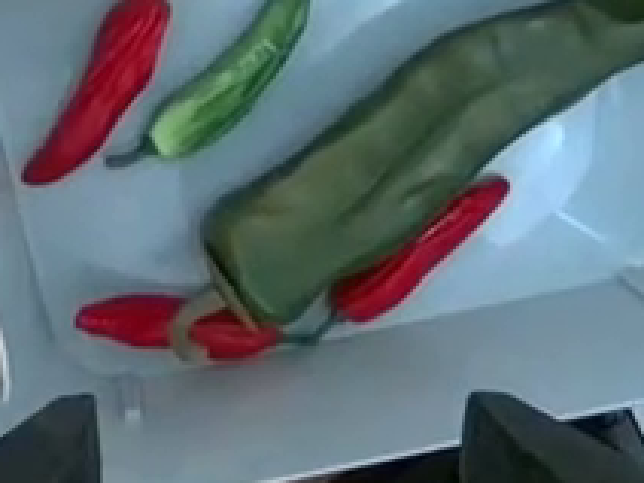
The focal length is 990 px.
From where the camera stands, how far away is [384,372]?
260 millimetres

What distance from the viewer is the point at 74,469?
0.084 m

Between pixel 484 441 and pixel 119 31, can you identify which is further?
pixel 119 31

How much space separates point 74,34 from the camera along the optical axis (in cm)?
23.4

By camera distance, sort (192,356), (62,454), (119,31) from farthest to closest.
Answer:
(192,356), (119,31), (62,454)

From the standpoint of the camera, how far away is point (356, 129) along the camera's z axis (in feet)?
0.772

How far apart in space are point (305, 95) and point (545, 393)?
0.093 meters

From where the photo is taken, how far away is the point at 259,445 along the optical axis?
0.771 ft

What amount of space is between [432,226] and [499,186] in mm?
21

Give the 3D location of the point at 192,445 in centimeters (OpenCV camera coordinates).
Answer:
(-3.2, 4.9, 23.7)

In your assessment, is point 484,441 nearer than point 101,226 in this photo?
Yes

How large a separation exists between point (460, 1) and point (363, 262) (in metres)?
0.069

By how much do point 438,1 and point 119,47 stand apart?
8.0cm

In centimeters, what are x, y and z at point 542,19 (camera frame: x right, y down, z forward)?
(5.0, -5.1, 23.9)

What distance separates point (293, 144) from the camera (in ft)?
0.841

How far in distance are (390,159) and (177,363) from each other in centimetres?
8.2

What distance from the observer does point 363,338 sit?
276 millimetres

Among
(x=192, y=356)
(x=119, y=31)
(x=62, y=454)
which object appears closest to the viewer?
(x=62, y=454)

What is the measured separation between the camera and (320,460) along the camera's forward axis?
227 mm

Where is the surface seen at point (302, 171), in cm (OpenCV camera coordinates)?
(-0.5, -1.6, 23.4)

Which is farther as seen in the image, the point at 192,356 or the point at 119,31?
the point at 192,356

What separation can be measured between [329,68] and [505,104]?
0.044 metres

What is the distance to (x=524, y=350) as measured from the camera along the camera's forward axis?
10.39 inches
